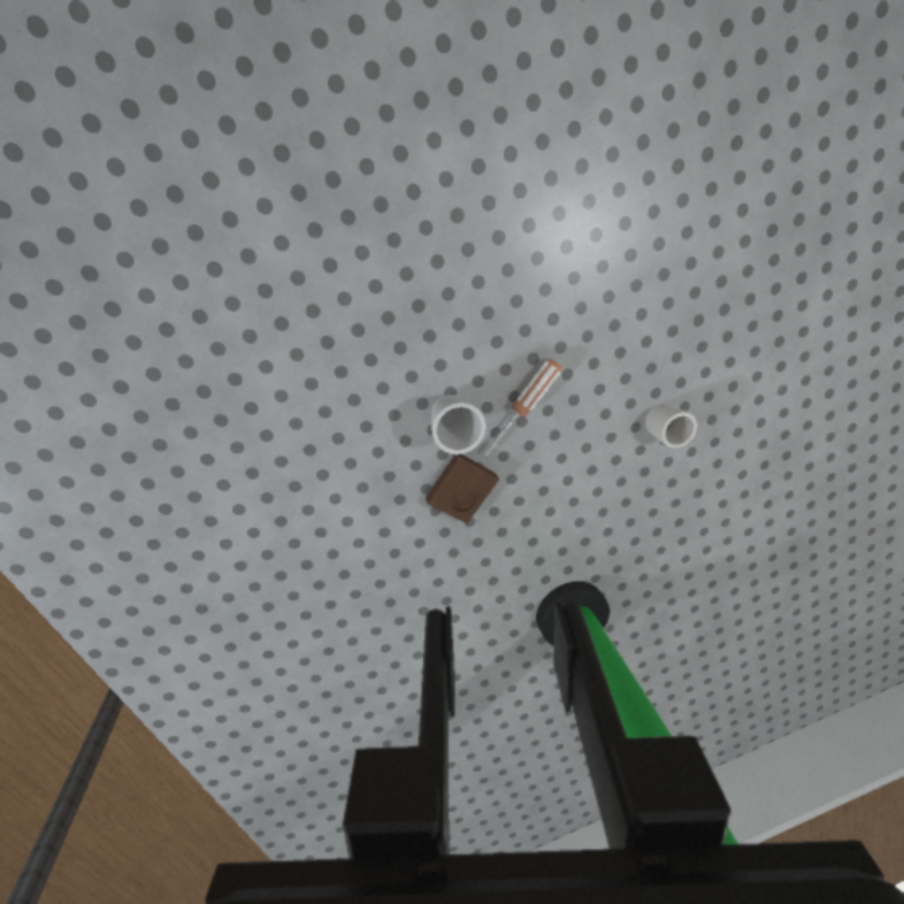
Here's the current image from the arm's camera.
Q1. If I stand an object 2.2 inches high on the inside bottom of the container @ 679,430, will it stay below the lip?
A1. no

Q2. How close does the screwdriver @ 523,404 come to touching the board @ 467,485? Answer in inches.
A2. approx. 0.6 inches

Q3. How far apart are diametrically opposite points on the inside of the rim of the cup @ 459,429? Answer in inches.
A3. approx. 1.6 inches

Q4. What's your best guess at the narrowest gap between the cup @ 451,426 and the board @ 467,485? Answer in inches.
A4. approx. 1.0 inches

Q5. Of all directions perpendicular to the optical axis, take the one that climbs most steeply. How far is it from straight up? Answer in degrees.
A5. approx. 64°

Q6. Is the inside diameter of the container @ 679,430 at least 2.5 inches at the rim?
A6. no

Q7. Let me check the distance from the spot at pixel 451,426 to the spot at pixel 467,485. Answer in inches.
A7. approx. 2.5 inches

